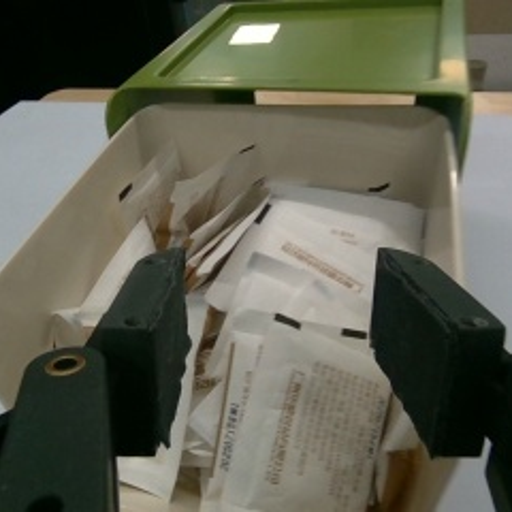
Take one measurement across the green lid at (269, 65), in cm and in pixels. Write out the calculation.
Real size ≈ 13.6 cm
Edge pixels: (153, 58), (468, 79)
Size in pixels = √((468 - 153)² + (79 - 58)²) = 316 px
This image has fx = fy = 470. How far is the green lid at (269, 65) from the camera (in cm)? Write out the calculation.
Depth = focal length × real size / size in pixels = 470 × 13.6 / 316 = 20.2 cm
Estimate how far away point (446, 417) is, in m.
0.072
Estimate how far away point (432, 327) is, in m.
0.074
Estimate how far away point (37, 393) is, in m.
0.061
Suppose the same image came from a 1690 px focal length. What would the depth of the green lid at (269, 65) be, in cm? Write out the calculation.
Depth = focal length × real size / size in pixels = 1690 × 13.6 / 316 = 72.7 cm
